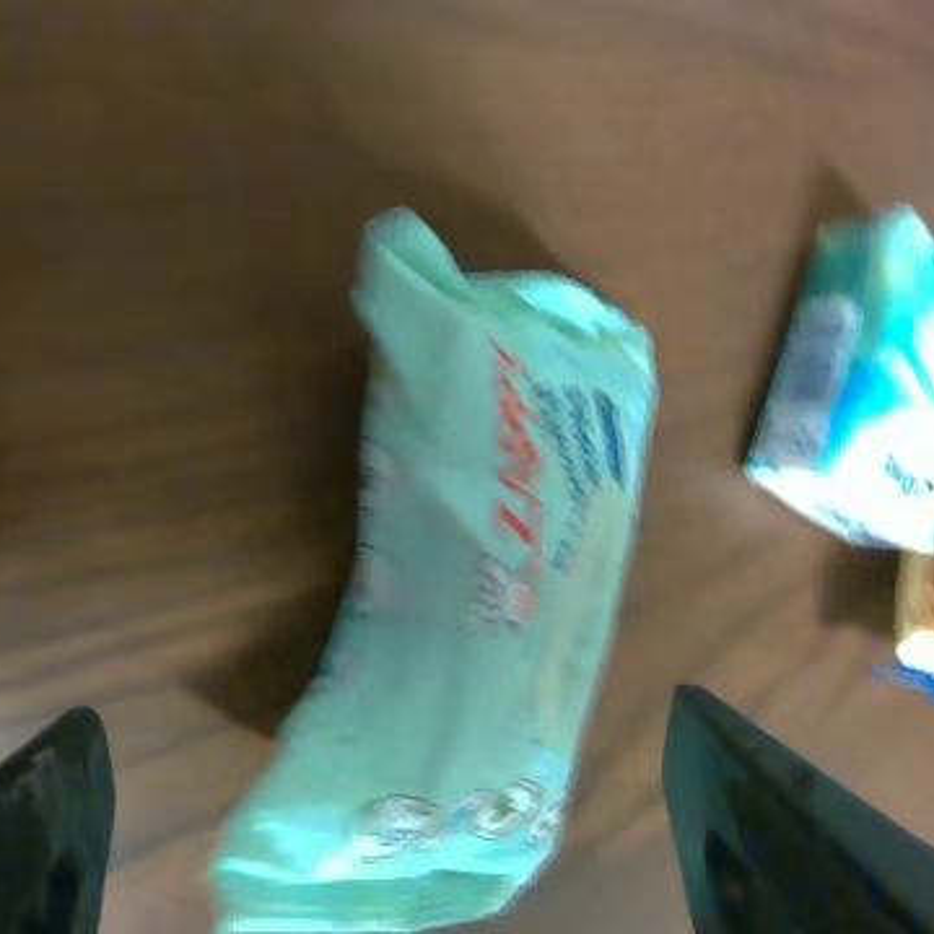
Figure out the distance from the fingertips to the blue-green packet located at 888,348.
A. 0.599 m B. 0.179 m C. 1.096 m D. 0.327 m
B. 0.179 m
